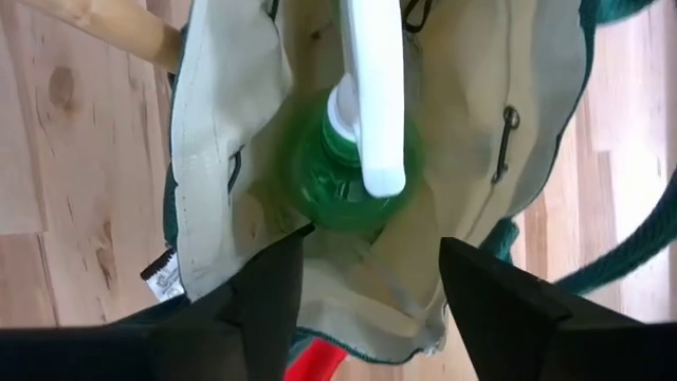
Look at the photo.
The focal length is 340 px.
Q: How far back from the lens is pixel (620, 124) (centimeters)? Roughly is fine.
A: 26 cm
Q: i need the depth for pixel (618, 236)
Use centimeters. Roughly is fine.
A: 27 cm
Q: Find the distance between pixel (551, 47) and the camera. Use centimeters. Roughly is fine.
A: 12 cm
